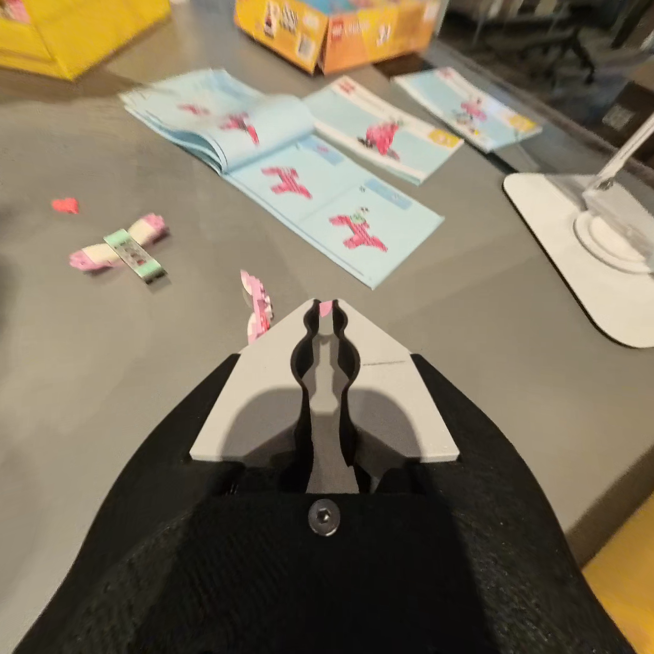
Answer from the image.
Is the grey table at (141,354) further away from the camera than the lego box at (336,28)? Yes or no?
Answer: no
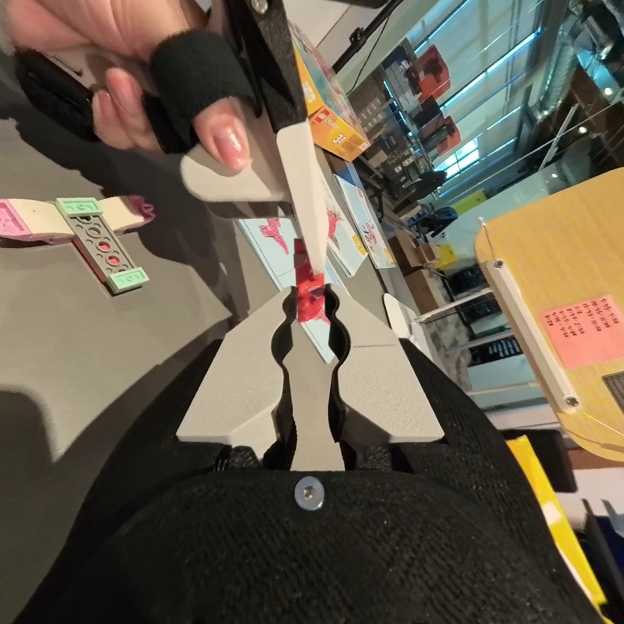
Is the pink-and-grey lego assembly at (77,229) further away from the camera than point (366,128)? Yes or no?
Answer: no
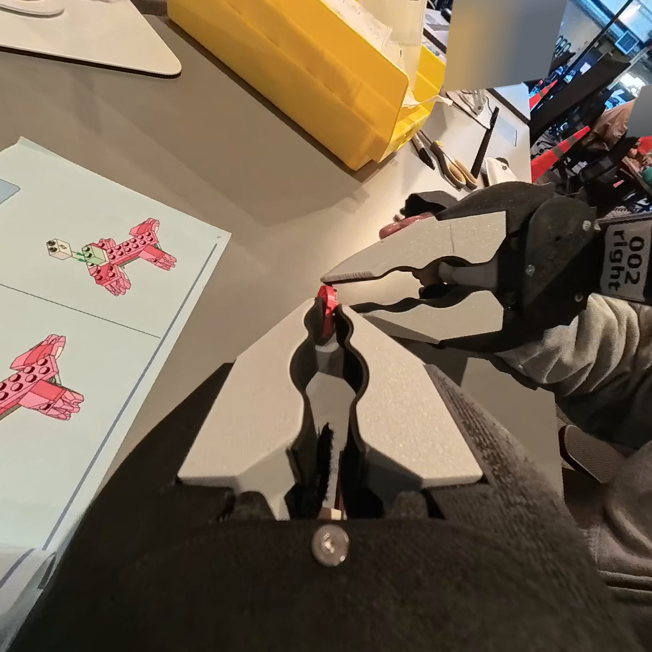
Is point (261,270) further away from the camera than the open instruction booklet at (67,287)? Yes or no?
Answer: yes
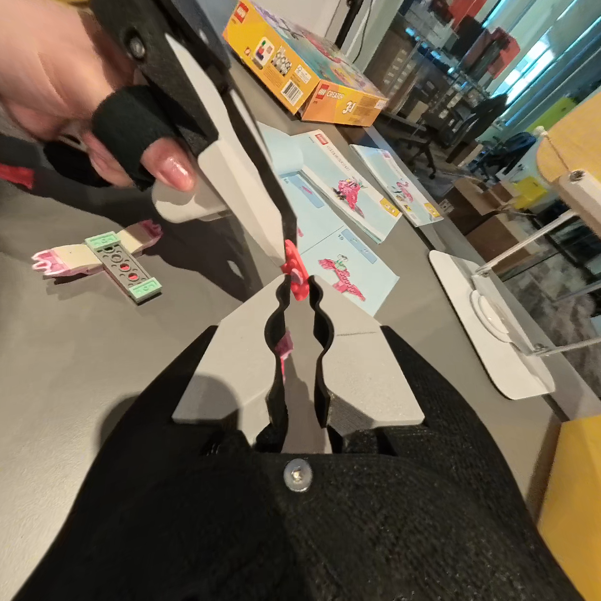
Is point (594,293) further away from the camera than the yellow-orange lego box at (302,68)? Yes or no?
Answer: yes
